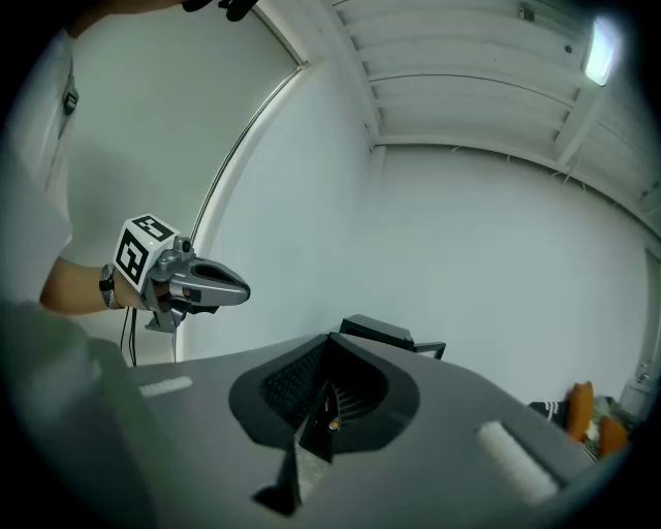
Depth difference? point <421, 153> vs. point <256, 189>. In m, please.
0.70
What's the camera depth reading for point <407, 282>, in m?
1.13
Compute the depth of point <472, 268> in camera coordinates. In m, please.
0.93
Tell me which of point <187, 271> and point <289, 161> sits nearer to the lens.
point <187, 271>
